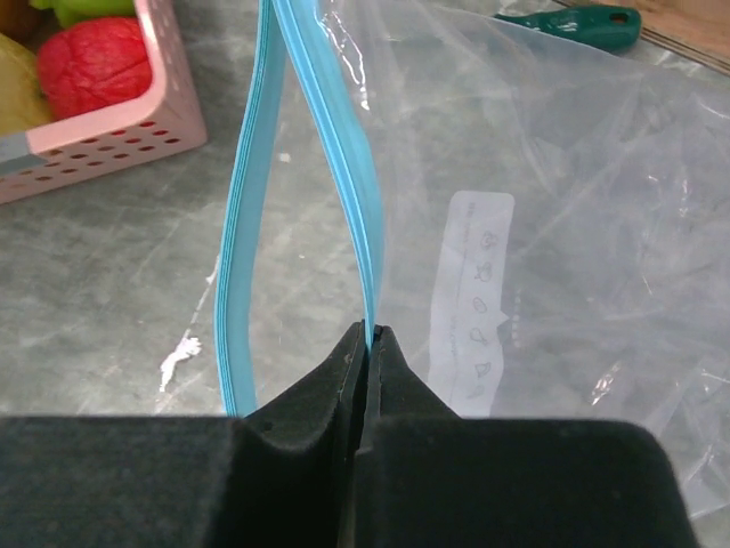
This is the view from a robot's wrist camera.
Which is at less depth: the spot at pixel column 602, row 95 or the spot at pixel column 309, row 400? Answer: spot at pixel column 309, row 400
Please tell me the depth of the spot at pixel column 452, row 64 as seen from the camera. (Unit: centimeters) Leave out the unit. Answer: 29.9
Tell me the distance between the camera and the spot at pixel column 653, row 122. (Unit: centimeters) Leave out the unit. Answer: 29.2
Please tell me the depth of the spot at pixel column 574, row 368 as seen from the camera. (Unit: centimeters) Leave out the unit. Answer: 28.6
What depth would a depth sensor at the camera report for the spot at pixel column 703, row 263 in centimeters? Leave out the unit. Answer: 28.7
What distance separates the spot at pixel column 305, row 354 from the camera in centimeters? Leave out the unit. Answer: 29.2
